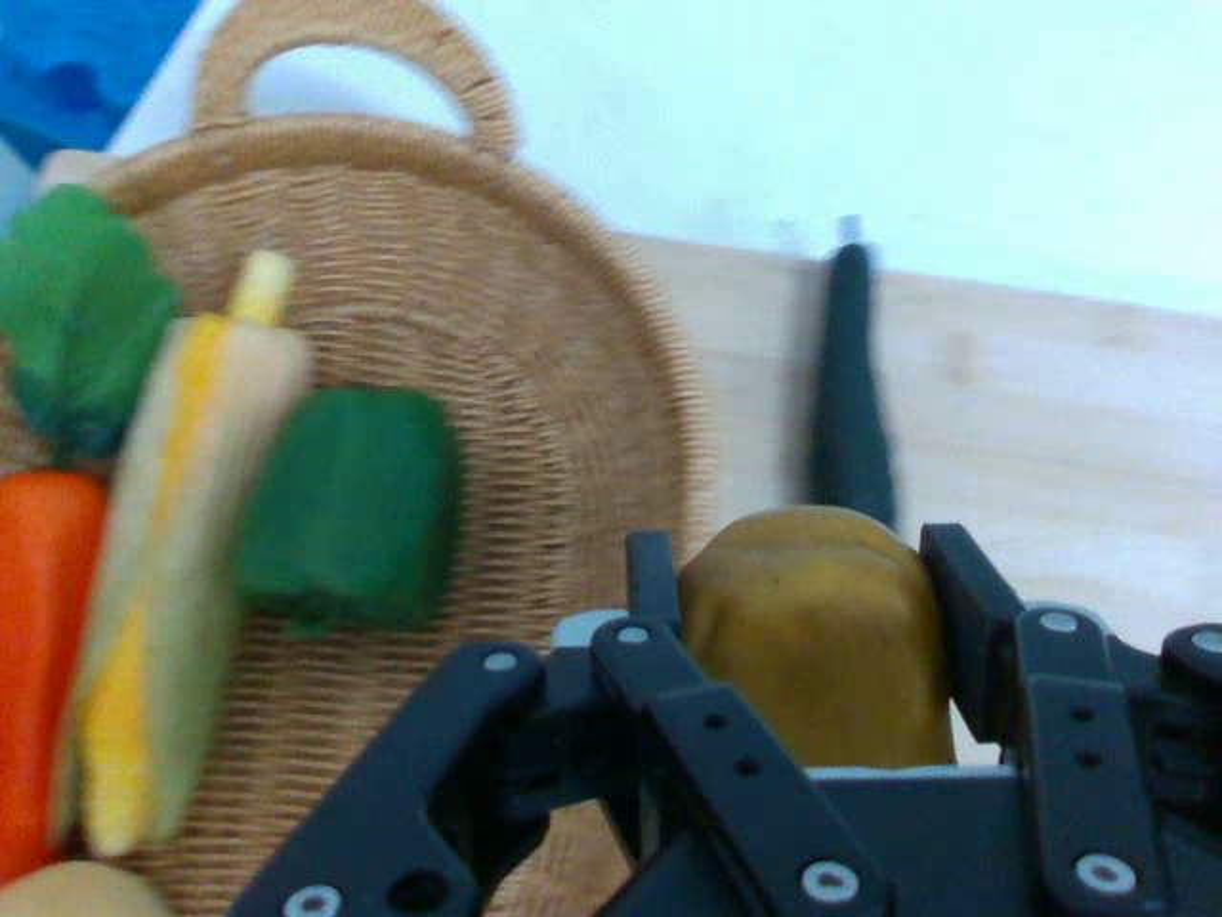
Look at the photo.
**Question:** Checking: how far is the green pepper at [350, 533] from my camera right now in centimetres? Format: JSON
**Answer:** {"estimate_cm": 36.9}

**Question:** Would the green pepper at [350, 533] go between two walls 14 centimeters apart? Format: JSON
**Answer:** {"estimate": true}

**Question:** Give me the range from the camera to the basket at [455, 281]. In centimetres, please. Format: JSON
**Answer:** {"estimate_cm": 43.8}

